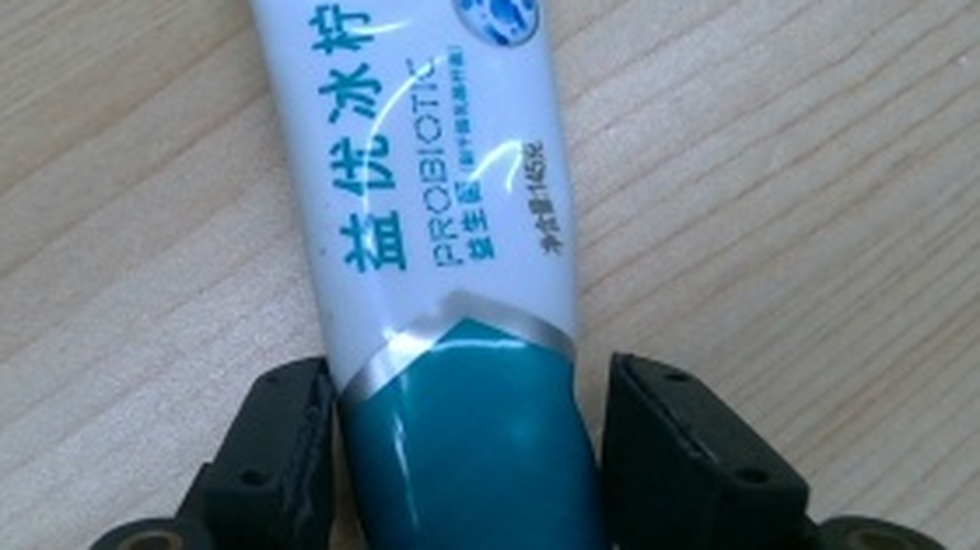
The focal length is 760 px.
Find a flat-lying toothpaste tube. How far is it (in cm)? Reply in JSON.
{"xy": [404, 33], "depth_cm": 10.3}
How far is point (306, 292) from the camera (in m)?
0.12
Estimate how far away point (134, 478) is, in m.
0.12
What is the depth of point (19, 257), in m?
0.12
